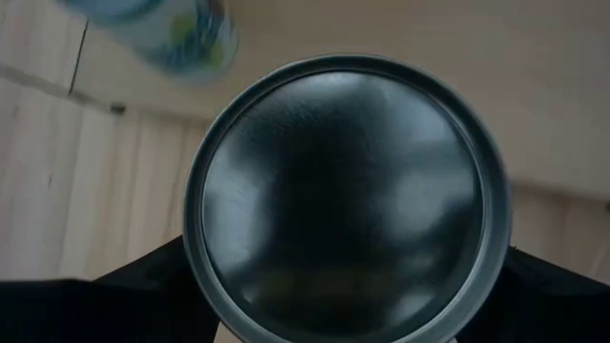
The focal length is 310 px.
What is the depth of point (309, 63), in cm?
7.5
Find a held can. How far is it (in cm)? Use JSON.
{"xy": [343, 199], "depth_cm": 7.2}
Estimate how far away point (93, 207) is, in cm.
26.5
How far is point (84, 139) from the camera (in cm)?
27.1
